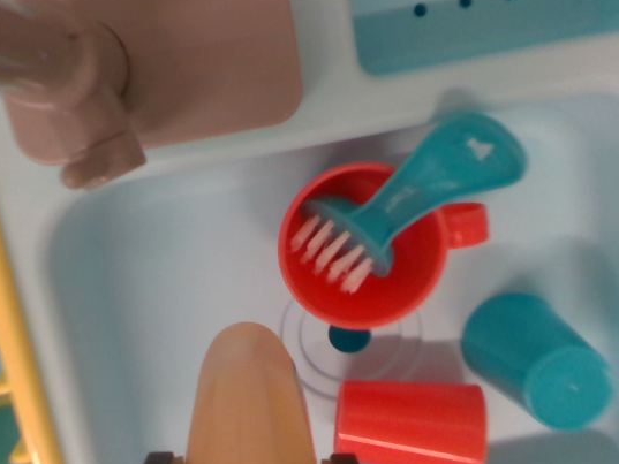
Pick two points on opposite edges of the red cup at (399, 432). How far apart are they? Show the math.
Actual size ≈ 5.5 cm
Endpoints: (335, 428), (486, 439)
Size in the image = √((486 − 335)² + (439 − 428)²) = 151 px
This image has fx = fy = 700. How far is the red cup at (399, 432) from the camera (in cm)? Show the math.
Depth = focal length × actual size ÷ size in the image = 700 × 5.5 ÷ 151 = 25.5 cm
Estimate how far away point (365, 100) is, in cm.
21.5
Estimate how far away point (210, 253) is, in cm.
28.3
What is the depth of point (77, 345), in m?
0.238
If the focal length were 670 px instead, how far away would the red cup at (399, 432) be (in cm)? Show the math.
Depth = focal length × actual size ÷ size in the image = 670 × 5.5 ÷ 151 = 24.4 cm
